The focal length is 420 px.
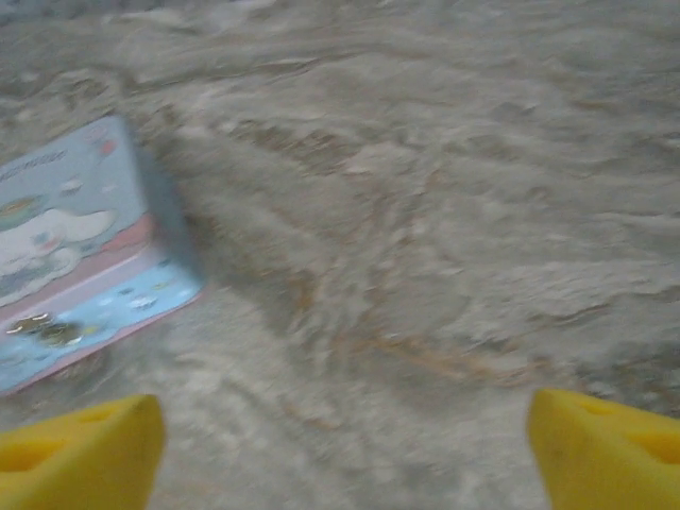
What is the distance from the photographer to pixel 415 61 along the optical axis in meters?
0.365

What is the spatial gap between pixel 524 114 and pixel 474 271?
0.140 metres

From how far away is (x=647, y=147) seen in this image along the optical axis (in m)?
0.285

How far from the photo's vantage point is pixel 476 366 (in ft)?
0.795

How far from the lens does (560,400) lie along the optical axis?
0.273 ft

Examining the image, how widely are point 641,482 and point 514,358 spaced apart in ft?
0.622

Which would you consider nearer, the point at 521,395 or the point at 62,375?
the point at 521,395

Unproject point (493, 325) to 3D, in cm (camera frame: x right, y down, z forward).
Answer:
(9.2, 4.3, 25.1)

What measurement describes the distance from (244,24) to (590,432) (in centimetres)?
47.8

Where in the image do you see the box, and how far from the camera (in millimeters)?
(74, 244), 243 millimeters

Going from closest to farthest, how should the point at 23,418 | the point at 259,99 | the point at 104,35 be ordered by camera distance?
1. the point at 23,418
2. the point at 259,99
3. the point at 104,35

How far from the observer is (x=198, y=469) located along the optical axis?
24.4 cm

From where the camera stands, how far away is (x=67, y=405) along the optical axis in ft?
0.912

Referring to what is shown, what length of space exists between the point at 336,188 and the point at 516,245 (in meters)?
0.136

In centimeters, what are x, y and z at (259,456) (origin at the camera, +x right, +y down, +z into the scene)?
(-4.8, 11.8, 24.2)

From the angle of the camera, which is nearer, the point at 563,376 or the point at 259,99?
the point at 563,376

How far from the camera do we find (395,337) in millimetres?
259

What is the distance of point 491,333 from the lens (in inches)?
9.82
